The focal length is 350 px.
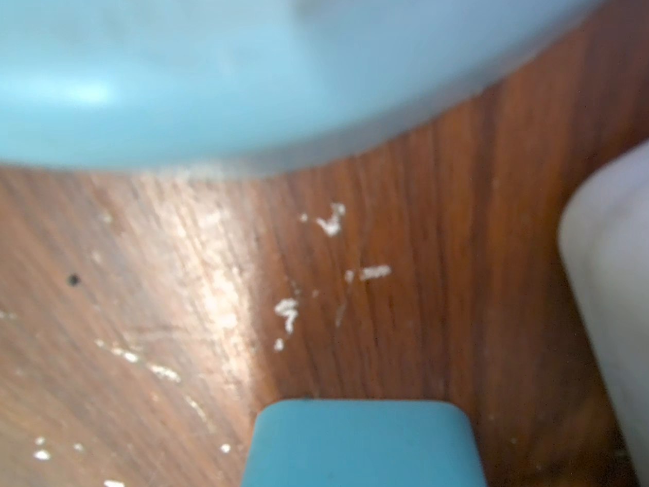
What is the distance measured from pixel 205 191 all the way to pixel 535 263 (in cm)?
5.7

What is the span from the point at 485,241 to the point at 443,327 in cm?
1.8

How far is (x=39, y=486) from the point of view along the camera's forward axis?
0.105 meters

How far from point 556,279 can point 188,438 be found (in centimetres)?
9.2

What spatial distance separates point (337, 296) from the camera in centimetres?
6.5

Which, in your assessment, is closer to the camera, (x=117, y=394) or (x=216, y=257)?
(x=216, y=257)

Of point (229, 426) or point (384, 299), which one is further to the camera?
point (229, 426)

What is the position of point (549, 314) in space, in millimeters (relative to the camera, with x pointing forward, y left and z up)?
(62, -43, -13)

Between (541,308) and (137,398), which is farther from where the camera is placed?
(137,398)

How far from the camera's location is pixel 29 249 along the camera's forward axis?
0.069 metres

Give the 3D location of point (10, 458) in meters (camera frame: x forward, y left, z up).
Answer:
(0.101, 0.088, -0.057)

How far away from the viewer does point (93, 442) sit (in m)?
0.094

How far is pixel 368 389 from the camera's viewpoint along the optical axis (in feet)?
0.244

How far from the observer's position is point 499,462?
0.269 ft

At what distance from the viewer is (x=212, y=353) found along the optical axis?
0.246 feet

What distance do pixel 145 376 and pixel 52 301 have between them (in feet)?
0.077

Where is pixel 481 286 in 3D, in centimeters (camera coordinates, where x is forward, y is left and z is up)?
(6.1, -2.9, -0.8)

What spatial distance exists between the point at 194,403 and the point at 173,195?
4.9 centimetres

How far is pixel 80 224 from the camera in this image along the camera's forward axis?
65 millimetres

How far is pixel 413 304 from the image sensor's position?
0.064 metres

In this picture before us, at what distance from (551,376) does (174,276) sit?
0.261ft
